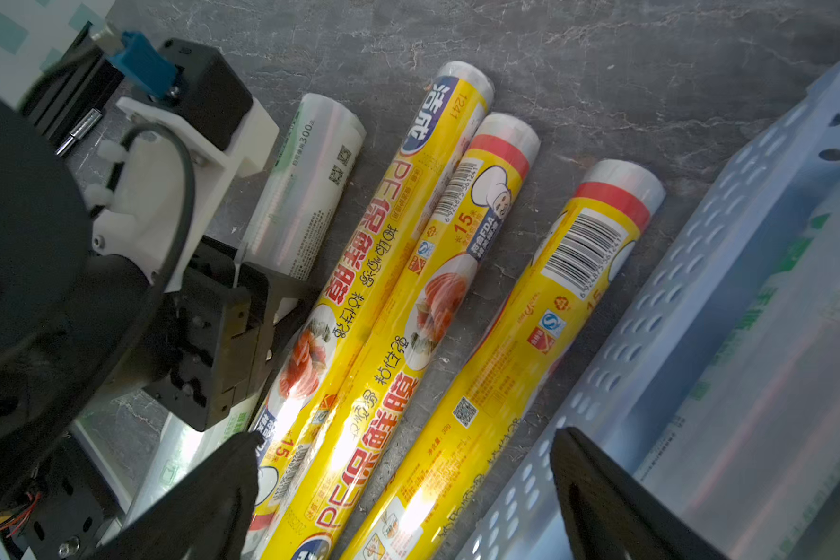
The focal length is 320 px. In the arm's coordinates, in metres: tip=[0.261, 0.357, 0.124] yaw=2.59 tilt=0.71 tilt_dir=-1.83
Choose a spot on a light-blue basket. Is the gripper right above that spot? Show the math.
Light-blue basket: pixel (622, 403)
Spot straight below the gripper: (439, 409)
Error right in the image ≈ 0.071 m
Error up in the image ≈ 0.013 m
Image right, in the arm's axes = (cos(yaw), sin(yaw)) = (cos(2.59), sin(2.59)) = (-0.852, 0.524)
Image up, in the arm's axes = (-sin(yaw), cos(yaw)) = (-0.524, -0.852)
Move = error right × image right + error up × image up = 0.071 × (-0.852, 0.524) + 0.013 × (-0.524, -0.852) = (-0.067, 0.026) m
Target = tip + move = (0.261, 0.357) + (-0.067, 0.026) = (0.194, 0.383) m
Length of the move = √((-0.067)² + 0.026²) = 0.072 m
Lined up (within 0.02 m)? 0.072 ≥ 0.02, so no
